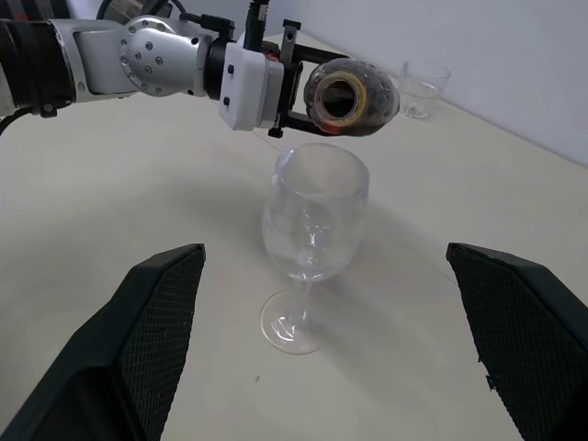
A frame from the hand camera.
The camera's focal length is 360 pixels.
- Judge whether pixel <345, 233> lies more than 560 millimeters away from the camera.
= no
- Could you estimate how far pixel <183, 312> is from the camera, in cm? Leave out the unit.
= 8.6
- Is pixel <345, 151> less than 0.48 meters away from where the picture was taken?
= yes
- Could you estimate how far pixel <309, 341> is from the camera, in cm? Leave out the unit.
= 33.3
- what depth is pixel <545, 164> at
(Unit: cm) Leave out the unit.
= 58.1
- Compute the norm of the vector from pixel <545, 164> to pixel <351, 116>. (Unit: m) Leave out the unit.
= 0.517
